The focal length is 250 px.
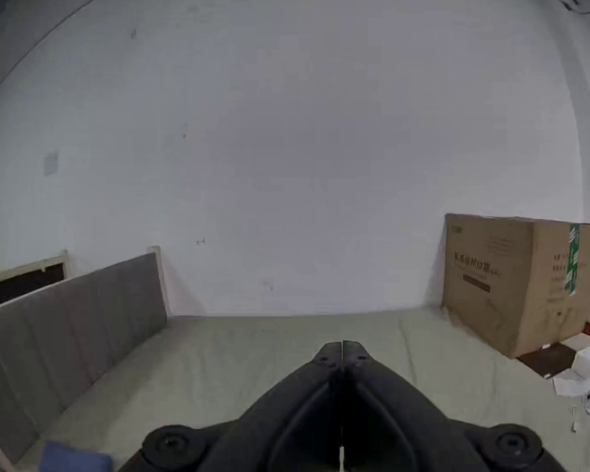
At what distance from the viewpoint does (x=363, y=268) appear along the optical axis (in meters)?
1.180

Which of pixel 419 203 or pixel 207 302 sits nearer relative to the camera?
pixel 419 203

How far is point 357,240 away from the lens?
1.168 m

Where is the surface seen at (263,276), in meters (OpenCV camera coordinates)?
(-0.160, 0.198, 1.218)

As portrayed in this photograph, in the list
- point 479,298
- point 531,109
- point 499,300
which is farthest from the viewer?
point 531,109

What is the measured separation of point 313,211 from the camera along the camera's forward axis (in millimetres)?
1168

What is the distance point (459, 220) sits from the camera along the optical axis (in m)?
1.001

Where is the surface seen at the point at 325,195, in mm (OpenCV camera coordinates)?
(139, -191, 1156)

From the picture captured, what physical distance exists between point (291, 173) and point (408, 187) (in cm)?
57.7

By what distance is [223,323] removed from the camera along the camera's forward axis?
3.805 ft

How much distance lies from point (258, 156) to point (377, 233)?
0.687 meters

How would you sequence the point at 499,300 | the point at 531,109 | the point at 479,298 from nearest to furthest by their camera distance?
the point at 499,300 < the point at 479,298 < the point at 531,109

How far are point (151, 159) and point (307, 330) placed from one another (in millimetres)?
1195

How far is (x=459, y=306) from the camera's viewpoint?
3.210 ft

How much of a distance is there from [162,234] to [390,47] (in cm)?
158.4

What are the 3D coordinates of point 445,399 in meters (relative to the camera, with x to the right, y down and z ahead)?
(0.395, 0.459, 0.498)

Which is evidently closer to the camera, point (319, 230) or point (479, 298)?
point (479, 298)

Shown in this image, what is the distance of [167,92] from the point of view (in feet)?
3.771

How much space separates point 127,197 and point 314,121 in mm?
1108

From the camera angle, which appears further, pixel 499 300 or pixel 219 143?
pixel 219 143

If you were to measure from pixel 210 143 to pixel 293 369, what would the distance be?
107.8 cm

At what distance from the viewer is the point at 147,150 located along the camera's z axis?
1.193 meters

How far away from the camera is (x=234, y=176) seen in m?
1.177
